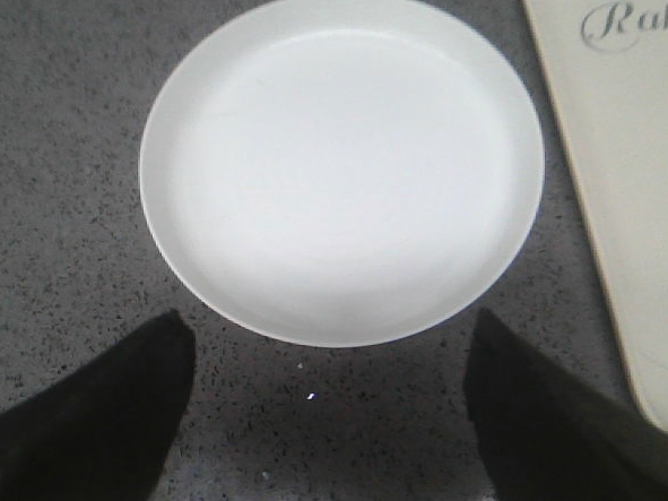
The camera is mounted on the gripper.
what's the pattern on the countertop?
fine dark speckles

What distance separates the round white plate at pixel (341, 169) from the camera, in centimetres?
26.9 centimeters

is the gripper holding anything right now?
No, the fingers are open with nothing between them.

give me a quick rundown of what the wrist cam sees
An empty, round white plate sits on a dark speckled surface. A cream-colored flat item with some script lettering is partly visible along the right edge. Two dark, blurry gripper fingers come in from the lower corners.

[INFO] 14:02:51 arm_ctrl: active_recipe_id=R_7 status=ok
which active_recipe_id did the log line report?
The active_recipe_id is R_7.

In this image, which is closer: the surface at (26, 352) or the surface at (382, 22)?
The surface at (26, 352)

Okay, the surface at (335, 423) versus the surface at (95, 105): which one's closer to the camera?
The surface at (335, 423)

